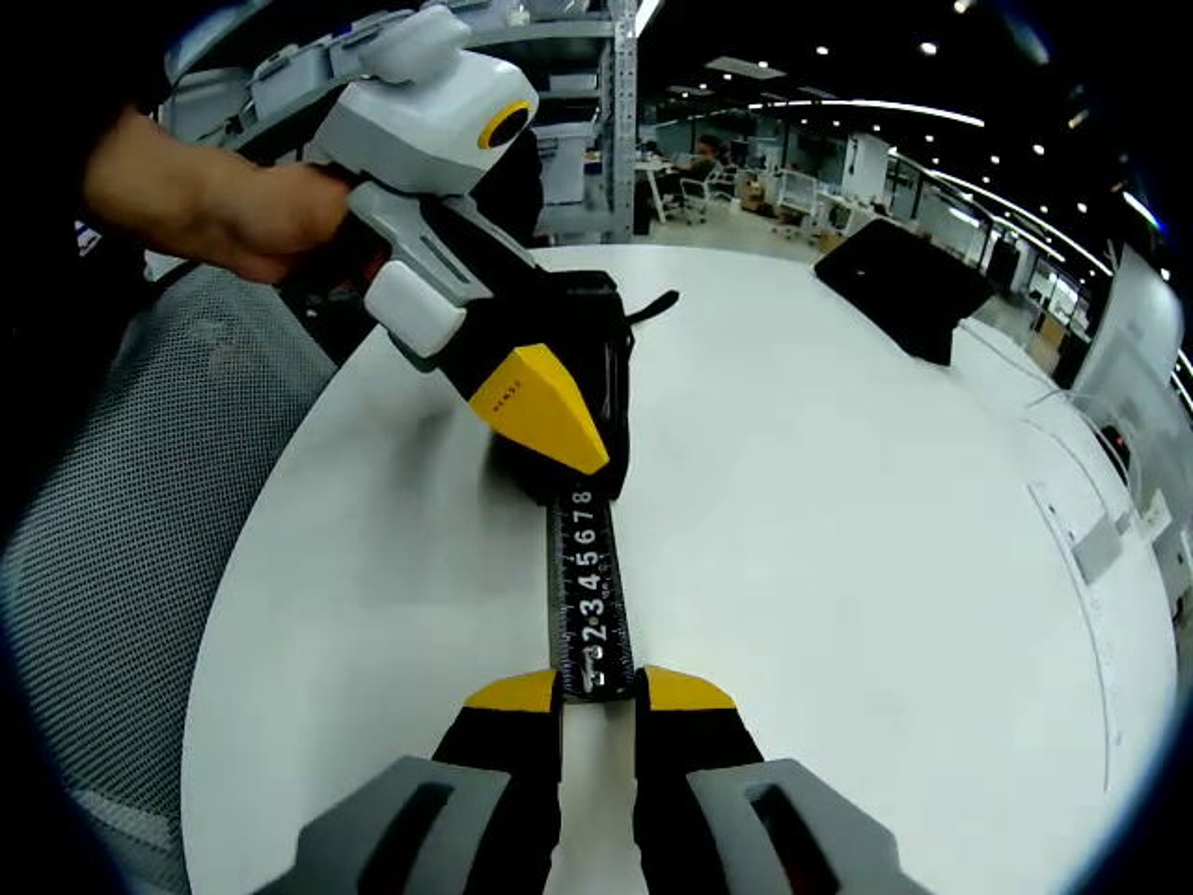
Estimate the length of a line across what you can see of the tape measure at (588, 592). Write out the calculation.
Real size ≈ 2.5 cm
Endpoints: (548, 595), (620, 590)
Apparent size = √((620 - 548)² + (595 - 590)²) = 72 px
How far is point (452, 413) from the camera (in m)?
0.226
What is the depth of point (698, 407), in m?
0.228
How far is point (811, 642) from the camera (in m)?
0.132
